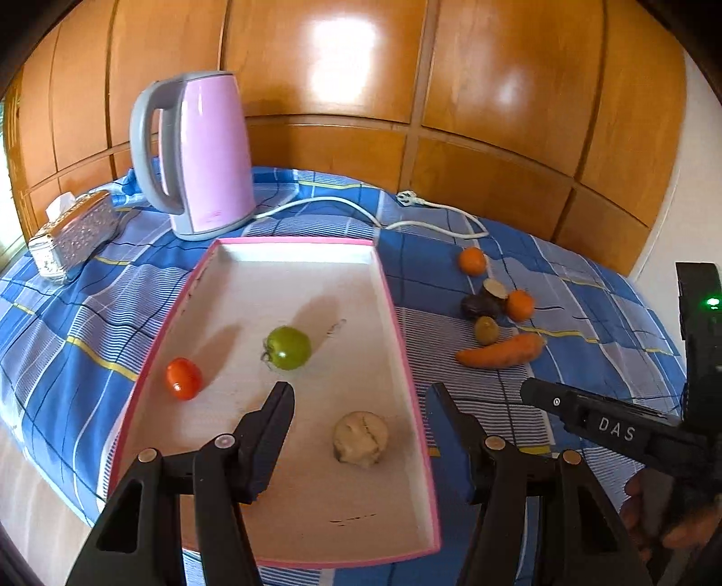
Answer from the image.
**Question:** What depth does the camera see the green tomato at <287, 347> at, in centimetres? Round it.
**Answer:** Around 19 cm.

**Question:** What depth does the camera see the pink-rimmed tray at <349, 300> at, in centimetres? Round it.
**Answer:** Around 27 cm.

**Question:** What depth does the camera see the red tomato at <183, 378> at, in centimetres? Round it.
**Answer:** Around 16 cm.

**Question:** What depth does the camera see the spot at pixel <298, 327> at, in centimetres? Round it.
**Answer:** Around 23 cm.

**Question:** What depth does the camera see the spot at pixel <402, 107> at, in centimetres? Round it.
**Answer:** Around 39 cm.

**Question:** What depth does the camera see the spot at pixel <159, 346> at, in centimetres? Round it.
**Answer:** Around 17 cm.

